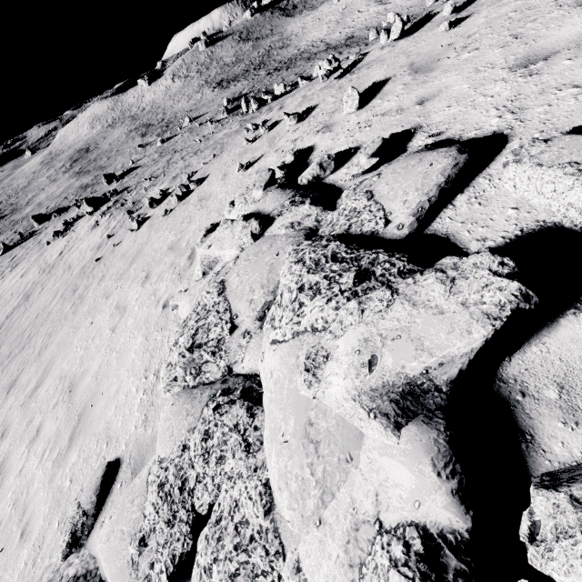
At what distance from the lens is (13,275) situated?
22.9 m

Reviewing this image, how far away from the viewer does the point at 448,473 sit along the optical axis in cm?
166

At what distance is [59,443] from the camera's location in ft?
18.4

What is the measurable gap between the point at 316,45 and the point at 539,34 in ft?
212

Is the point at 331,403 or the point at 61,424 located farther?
the point at 61,424

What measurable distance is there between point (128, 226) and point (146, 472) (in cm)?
1353

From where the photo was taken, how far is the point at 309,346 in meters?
2.62

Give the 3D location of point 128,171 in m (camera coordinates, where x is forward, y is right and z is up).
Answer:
(38.72, -21.60, 15.91)

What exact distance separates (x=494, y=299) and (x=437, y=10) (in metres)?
9.72

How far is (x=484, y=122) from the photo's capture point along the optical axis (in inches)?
139

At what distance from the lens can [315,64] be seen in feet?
135

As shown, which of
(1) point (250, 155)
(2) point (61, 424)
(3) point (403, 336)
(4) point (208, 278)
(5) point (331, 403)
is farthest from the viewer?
(1) point (250, 155)

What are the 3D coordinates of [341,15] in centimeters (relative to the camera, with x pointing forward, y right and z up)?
(5903, 1024, 5580)

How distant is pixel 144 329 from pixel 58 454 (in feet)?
8.63

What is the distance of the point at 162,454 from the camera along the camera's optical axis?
333 cm

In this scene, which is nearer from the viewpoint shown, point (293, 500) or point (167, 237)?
point (293, 500)

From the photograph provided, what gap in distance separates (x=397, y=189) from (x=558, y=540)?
2974mm

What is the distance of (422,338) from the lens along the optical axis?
77.5 inches

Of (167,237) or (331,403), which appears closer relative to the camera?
(331,403)

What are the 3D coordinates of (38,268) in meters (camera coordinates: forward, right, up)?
(19.62, -17.02, 1.50)

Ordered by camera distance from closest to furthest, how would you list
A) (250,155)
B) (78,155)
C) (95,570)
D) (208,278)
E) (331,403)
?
(331,403)
(95,570)
(208,278)
(250,155)
(78,155)

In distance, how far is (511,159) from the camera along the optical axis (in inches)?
97.5

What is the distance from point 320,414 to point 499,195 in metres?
2.63
